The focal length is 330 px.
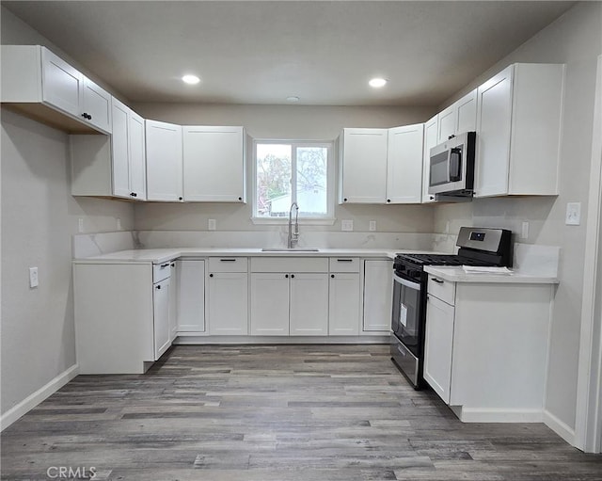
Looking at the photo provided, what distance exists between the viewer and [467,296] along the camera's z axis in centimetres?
206

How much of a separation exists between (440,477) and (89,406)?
221cm

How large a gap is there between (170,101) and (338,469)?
3.72 meters

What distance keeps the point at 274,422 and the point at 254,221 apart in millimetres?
2263

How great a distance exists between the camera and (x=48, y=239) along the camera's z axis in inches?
91.2

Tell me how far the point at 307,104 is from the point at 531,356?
3.12 metres

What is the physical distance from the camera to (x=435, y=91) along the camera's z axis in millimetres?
3336

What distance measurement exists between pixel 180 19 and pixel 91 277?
78.6 inches

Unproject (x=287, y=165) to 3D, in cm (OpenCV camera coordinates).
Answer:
(-16, -89, 387)

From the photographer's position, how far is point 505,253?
2.36m

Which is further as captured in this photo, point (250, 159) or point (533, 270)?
point (250, 159)

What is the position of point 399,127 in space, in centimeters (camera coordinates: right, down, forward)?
(104, -119, 346)

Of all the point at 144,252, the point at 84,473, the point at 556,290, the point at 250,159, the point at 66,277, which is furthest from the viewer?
the point at 250,159

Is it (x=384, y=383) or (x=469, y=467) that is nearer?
(x=469, y=467)

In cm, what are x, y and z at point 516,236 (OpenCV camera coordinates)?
(154, -3, 234)

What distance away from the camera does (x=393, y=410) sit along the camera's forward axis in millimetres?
2197

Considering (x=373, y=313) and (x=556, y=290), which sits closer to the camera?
(x=556, y=290)

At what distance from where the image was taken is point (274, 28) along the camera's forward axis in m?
2.22

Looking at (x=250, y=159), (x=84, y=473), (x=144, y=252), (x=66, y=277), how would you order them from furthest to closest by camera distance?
(x=250, y=159), (x=144, y=252), (x=66, y=277), (x=84, y=473)

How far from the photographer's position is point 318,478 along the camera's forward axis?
1601 mm

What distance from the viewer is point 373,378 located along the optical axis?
2.65 meters

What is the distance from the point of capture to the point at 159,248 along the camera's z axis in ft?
12.3

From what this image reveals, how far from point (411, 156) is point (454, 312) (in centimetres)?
185
